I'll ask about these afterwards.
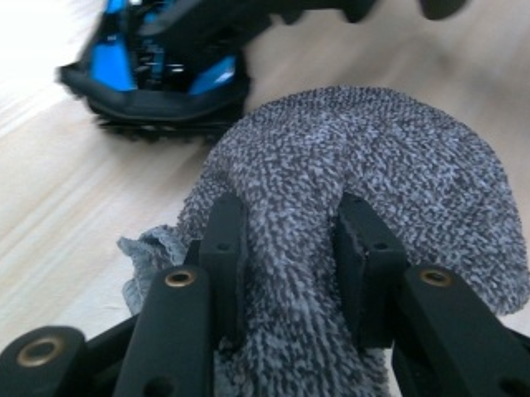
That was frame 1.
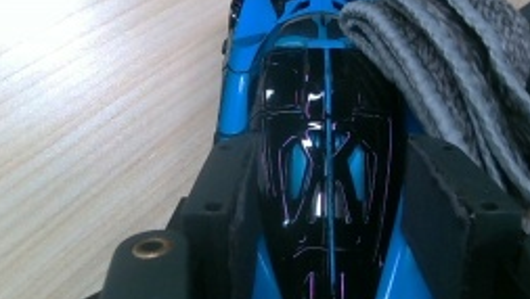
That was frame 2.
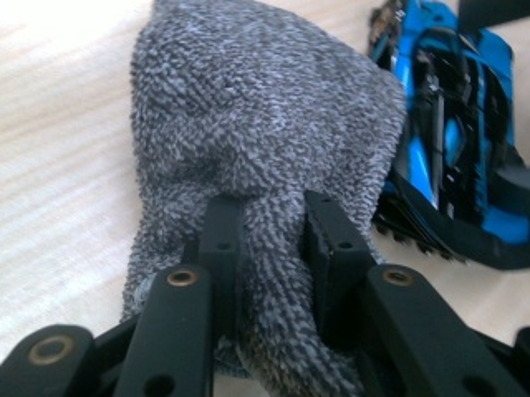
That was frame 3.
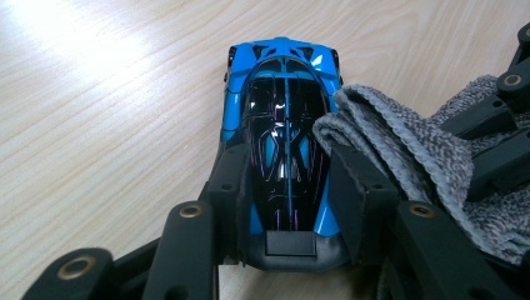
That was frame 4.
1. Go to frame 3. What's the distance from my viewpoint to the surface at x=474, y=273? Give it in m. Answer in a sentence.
The camera is 0.163 m from the surface at x=474, y=273.
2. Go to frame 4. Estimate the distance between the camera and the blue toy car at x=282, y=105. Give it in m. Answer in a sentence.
That's 0.111 m.
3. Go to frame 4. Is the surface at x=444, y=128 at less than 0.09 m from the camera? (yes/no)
no
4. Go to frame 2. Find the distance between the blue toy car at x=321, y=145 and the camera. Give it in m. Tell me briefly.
0.099 m, roughly.
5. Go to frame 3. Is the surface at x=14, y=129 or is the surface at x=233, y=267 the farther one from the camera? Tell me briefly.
The surface at x=14, y=129, I'd say.
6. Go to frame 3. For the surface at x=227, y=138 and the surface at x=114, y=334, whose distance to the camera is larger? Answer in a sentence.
The surface at x=227, y=138 is the more distant one.
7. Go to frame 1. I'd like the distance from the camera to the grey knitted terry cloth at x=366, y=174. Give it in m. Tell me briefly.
Looks like 0.092 m.
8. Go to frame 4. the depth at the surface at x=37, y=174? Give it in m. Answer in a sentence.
It's about 0.141 m away.
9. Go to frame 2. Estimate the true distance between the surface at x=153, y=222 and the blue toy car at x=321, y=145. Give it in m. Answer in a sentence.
They're about 0.066 m apart.
